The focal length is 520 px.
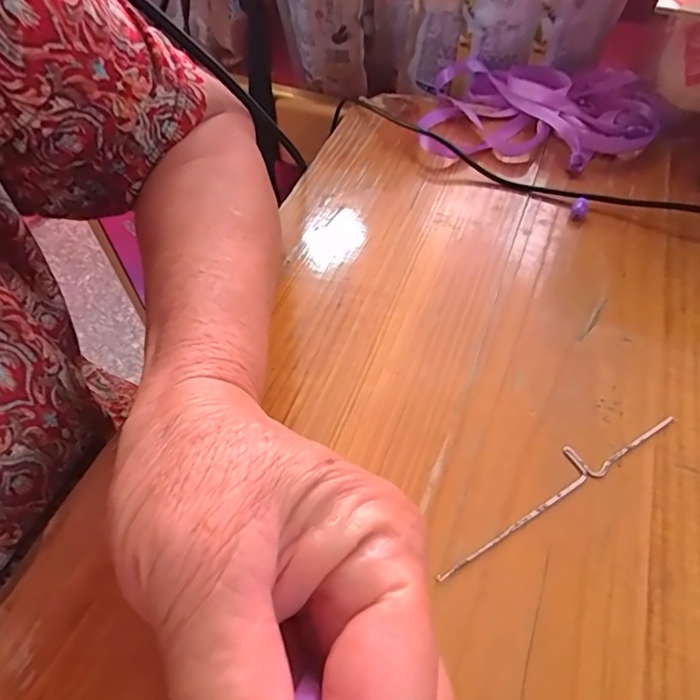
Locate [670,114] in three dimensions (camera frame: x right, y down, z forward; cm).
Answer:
(22.5, -16.5, 36.6)

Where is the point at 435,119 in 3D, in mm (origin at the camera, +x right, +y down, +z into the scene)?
(62, -167, 377)

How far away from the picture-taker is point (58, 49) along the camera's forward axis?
0.641 feet

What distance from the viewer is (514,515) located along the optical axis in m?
0.20

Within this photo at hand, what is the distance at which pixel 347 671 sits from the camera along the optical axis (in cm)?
9.7

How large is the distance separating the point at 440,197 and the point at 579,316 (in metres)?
0.11

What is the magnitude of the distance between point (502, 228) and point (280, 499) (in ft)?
0.78

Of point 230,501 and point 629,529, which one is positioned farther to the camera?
point 629,529

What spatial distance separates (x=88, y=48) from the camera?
205 mm

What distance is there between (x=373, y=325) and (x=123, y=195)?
13.9cm

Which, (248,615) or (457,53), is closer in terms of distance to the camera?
(248,615)

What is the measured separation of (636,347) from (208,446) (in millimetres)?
218

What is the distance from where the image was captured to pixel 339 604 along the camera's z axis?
4.27 inches

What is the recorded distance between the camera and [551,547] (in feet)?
0.63

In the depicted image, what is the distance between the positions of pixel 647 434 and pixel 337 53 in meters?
0.39

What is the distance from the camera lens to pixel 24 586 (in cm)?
19.8

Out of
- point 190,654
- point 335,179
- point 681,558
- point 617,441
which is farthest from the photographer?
point 335,179

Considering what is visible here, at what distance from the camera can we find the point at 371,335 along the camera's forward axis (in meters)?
0.26

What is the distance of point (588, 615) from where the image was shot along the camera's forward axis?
18.1 centimetres

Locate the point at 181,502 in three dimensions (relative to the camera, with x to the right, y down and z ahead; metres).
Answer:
(-0.035, 0.032, 0.109)

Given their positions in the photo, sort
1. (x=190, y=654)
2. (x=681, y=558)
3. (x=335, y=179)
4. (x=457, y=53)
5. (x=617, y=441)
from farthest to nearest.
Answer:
1. (x=457, y=53)
2. (x=335, y=179)
3. (x=617, y=441)
4. (x=681, y=558)
5. (x=190, y=654)

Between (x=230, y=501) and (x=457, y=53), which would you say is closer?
(x=230, y=501)

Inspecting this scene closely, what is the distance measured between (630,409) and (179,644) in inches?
8.19
